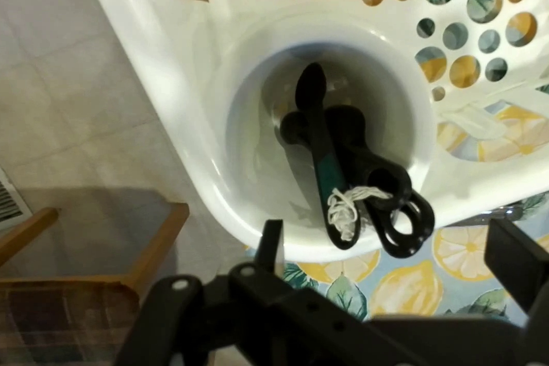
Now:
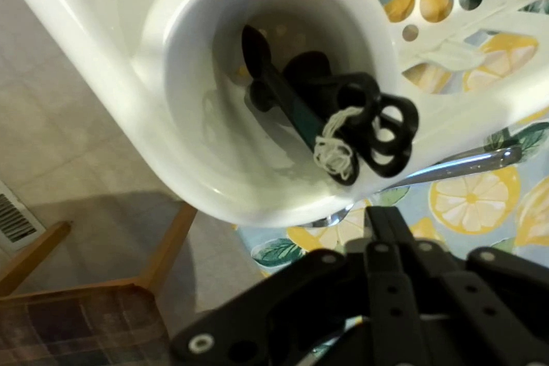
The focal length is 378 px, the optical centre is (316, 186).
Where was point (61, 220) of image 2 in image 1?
[49, 207]
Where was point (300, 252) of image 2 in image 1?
[305, 278]
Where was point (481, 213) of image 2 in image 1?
[478, 262]
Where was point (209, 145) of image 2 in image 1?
[251, 180]
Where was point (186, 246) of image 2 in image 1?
[173, 248]
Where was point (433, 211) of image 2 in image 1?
[434, 255]
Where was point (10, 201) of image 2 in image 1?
[0, 181]
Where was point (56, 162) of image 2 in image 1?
[54, 148]
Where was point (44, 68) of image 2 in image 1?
[57, 55]
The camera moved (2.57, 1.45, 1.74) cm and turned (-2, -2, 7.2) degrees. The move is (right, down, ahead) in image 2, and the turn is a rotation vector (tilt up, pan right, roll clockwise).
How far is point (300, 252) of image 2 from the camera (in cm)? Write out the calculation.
Match in image 1: (305, 278)
Lens distortion: small
Without the rotation = (305, 278) rotated by (2, 2, -7.2) degrees = (329, 264)
Disparity in x = 329 − 300 = 29 px
Pixels from centre = 329 − 316 = 13 px
Depth = (focal length × move right − pixels from centre × move ahead) / disparity = (378 × 2.57 − 13 × 1.74) / 29 = (971.46 − 22.62) / 29 = 948.84 / 29 = 32.7 cm
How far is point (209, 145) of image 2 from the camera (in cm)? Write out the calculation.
Match in image 1: (251, 180)
Lens distortion: small
Without the rotation = (251, 180) rotated by (2, 2, -7.2) degrees = (263, 174)
Disparity in x = 263 − 209 = 54 px
Pixels from centre = 263 − 316 = -53 px
Depth = (focal length × move right − pixels from centre × move ahead) / disparity = (378 × 2.57 − (-53) × 1.74) / 54 = (971.46 − (-92.22)) / 54 = 1063.68 / 54 = 19.7 cm
